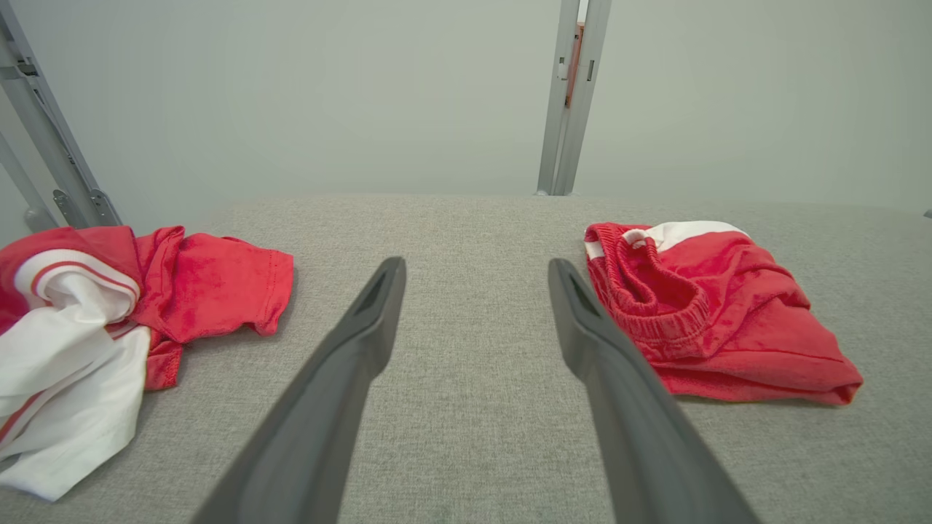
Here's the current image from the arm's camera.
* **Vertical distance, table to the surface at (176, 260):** 24 millimetres
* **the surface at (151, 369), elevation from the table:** 16 millimetres
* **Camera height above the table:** 198 millimetres
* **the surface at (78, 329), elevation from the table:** 53 millimetres
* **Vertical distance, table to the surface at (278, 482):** 140 millimetres
